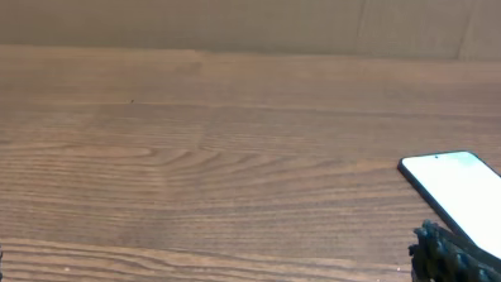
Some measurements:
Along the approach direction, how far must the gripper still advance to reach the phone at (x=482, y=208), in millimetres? 183 millimetres
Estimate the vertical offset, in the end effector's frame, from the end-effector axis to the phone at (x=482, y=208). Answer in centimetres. 14 centimetres down
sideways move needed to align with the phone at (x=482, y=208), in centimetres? 23 centimetres right
